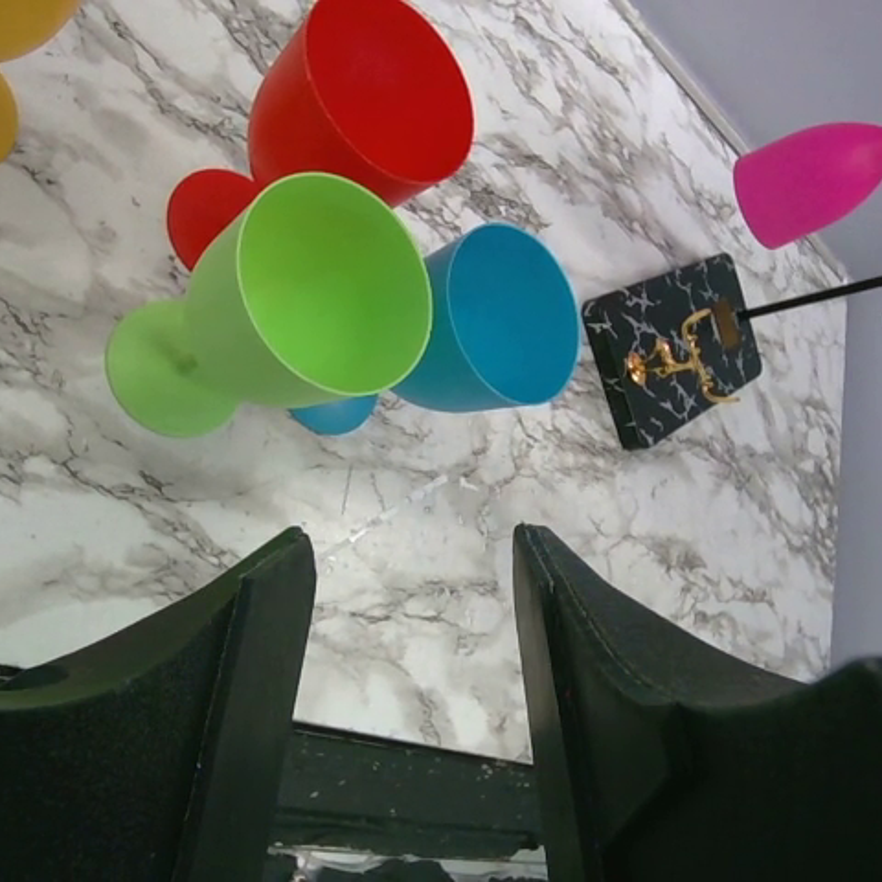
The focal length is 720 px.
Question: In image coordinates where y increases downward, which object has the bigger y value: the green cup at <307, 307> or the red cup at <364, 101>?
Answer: The green cup.

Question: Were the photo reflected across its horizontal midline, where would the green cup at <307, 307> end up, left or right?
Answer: Left.

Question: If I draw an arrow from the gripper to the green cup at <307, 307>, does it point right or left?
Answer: Left.

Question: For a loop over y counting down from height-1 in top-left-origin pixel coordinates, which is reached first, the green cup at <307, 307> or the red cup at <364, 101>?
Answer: The green cup.

